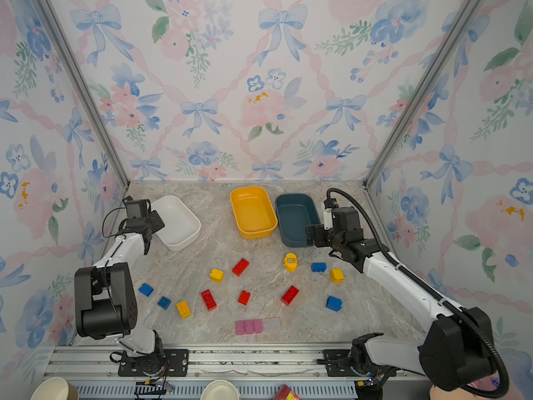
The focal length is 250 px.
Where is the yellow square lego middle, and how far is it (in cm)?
(216, 275), 90.9 cm
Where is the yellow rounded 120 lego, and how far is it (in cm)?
(291, 258), 94.6 cm
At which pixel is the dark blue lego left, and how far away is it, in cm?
(164, 302), 85.8 cm
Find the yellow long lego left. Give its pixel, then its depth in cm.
(182, 305), 84.8 cm
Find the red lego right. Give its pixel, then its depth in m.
(292, 291), 0.880 m
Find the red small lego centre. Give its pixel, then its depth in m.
(244, 296), 0.881 m
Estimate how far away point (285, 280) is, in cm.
92.5
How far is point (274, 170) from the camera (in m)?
1.223
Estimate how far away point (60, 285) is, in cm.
80.5
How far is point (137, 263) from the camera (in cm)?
97.0
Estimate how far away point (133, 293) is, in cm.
50.2
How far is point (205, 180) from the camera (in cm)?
126.5
